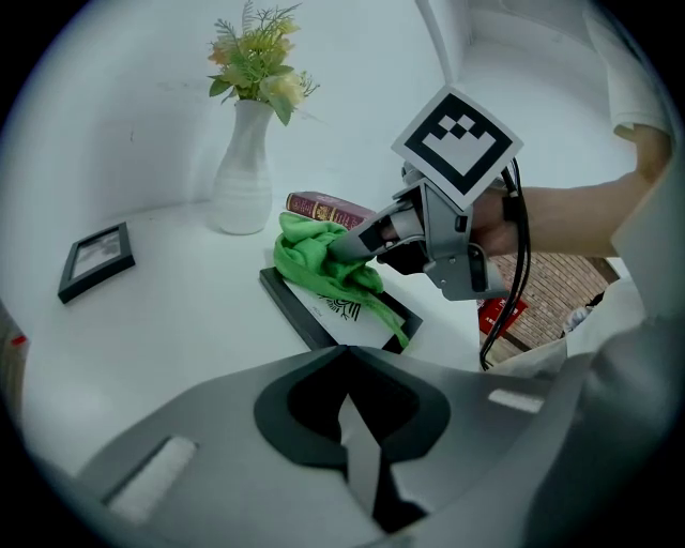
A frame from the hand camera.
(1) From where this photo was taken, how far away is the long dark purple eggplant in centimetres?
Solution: no long dark purple eggplant visible
(2) The spot at pixel x=441, y=263 — depth in centimetres?
Solution: 12.5
